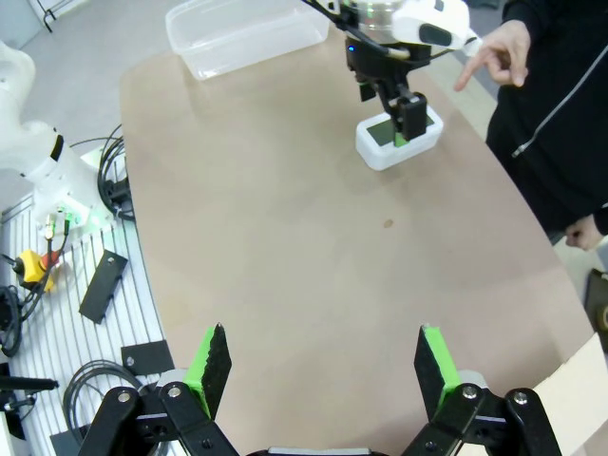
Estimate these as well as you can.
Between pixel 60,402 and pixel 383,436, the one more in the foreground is pixel 383,436.
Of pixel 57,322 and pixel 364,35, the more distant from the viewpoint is pixel 57,322.
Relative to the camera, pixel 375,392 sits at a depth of 41 cm.
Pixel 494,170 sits 52 cm from the camera.
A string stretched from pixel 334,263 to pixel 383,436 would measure 24 cm.
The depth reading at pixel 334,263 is 48 cm.
